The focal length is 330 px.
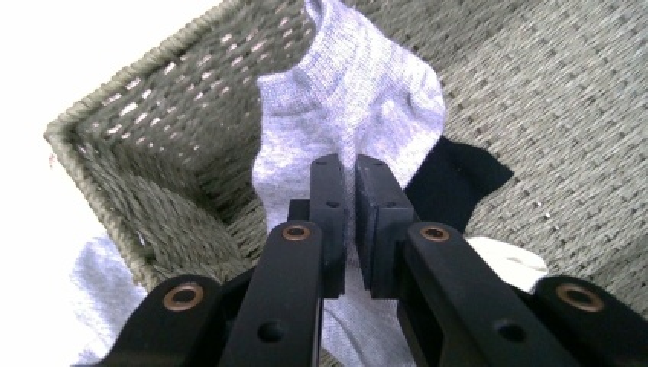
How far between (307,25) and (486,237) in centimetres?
17.0

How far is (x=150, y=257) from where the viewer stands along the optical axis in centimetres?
12.5

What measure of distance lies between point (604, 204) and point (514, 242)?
66 mm

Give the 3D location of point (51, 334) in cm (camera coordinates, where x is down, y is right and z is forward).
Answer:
(10.9, -19.7, 23.8)

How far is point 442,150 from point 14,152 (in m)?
0.32

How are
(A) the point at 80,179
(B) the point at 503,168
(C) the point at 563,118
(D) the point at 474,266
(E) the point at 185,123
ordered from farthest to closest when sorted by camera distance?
(C) the point at 563,118 → (B) the point at 503,168 → (E) the point at 185,123 → (A) the point at 80,179 → (D) the point at 474,266

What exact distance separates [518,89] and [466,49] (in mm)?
46

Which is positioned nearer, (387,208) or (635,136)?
(387,208)

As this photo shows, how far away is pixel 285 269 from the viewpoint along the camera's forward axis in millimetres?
64

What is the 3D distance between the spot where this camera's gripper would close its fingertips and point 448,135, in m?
0.15

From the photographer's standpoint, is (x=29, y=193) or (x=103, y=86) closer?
(x=103, y=86)

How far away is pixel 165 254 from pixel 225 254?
61mm

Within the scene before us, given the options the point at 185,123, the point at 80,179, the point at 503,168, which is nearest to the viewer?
the point at 80,179

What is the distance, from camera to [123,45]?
256 millimetres

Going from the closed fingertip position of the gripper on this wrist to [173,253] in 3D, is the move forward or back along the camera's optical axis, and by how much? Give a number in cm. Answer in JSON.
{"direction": "forward", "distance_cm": 3.1}

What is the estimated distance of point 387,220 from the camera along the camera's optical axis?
84 mm

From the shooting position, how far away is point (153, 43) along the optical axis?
0.25m

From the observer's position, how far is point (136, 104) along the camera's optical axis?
142 millimetres

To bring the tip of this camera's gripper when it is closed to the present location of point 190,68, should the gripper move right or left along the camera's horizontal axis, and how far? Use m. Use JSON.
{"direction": "left", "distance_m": 0.067}

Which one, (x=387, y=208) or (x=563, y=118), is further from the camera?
(x=563, y=118)

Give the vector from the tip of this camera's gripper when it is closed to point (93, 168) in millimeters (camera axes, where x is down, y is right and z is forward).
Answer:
(-8, -101, 18)

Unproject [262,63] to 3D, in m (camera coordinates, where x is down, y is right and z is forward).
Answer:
(-0.062, -0.032, 0.172)

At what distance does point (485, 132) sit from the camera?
0.23 metres

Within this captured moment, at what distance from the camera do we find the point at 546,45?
23.4 cm

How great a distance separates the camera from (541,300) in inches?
2.39

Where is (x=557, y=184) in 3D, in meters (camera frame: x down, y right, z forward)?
(0.000, 0.159, 0.224)

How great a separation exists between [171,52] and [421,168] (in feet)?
0.51
